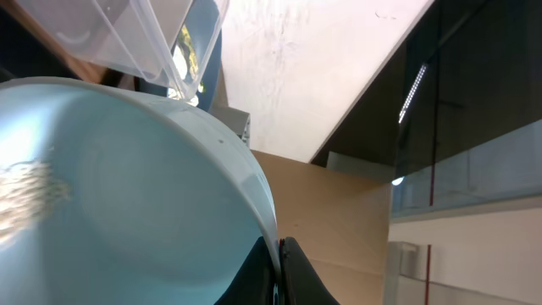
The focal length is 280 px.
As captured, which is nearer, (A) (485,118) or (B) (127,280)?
(B) (127,280)

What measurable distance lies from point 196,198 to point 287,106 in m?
0.725

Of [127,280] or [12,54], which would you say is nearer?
[127,280]

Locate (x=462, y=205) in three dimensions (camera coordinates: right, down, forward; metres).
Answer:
(1.263, 0.350, 1.816)

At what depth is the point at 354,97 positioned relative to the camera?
71.3 centimetres

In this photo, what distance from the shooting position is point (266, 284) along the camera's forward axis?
0.209 feet

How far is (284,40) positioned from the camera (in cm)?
57.1

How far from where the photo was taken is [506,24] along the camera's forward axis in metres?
1.011

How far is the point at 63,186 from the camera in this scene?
0.119 metres

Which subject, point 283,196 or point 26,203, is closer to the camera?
point 26,203

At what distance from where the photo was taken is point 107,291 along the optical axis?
4.94 inches

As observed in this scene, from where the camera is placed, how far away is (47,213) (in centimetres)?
11.7

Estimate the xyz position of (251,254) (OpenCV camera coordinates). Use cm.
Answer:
(-0.6, 3.0, 8.0)

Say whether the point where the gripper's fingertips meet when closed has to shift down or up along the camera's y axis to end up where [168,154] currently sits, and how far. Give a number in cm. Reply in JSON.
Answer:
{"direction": "up", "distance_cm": 3.3}

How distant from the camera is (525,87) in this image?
38.91 inches

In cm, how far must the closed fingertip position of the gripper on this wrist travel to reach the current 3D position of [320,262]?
119.1

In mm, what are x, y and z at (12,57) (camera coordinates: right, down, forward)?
(-165, -61, 173)

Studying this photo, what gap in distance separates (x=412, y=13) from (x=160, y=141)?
1.603 ft

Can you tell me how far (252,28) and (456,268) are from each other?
2.220 m

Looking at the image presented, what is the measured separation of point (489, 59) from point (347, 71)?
0.847m

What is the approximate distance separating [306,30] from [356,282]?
1064mm

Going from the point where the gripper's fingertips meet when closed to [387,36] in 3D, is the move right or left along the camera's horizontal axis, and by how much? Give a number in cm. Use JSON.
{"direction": "right", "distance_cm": 21.1}

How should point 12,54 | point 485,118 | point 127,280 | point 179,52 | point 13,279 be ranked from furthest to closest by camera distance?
point 485,118 → point 179,52 → point 12,54 → point 127,280 → point 13,279

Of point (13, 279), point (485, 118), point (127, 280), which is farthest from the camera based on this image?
point (485, 118)

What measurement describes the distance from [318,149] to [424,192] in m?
1.288

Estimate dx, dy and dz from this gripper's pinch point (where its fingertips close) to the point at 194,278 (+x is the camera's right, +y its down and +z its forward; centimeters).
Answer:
(-3.9, 2.9, 4.3)

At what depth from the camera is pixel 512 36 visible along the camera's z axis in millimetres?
995
